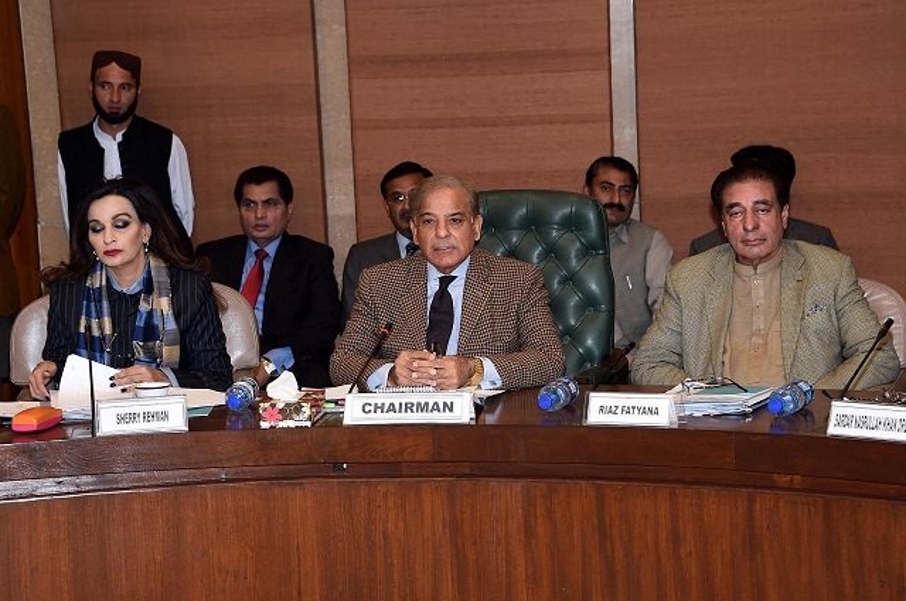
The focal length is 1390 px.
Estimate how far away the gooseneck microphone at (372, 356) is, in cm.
345.5
